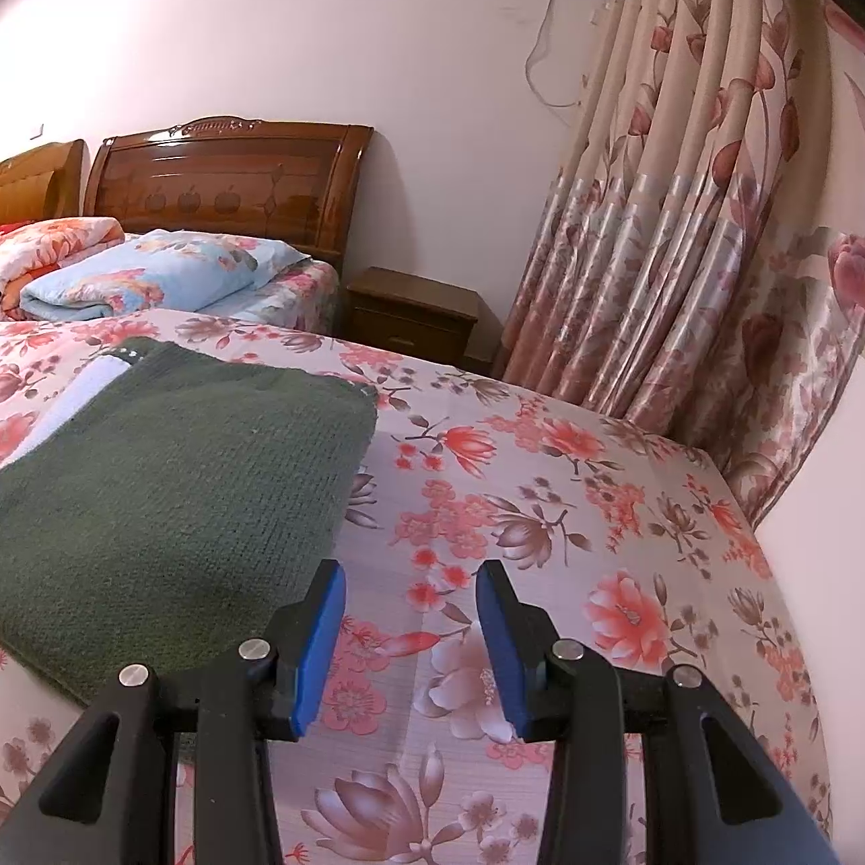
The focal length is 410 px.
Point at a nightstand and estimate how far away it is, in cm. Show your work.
Pixel: (402, 313)
Opposite edges: (348, 299), (471, 330)
Size in the image = √((471 - 348)² + (330 - 299)²) = 127 px
Actual size ≈ 44.5 cm
Depth = focal length · actual size / size in the image = 410 · 44.5 / 127 = 143.7 cm
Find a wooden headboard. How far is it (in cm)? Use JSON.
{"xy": [270, 180], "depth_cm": 132.5}
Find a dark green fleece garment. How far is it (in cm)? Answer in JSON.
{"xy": [184, 507], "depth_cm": 16.2}
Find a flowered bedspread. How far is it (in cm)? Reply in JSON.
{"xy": [618, 529], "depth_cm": 31.1}
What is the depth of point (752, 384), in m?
0.393
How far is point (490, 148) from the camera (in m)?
1.248
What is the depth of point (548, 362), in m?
1.043
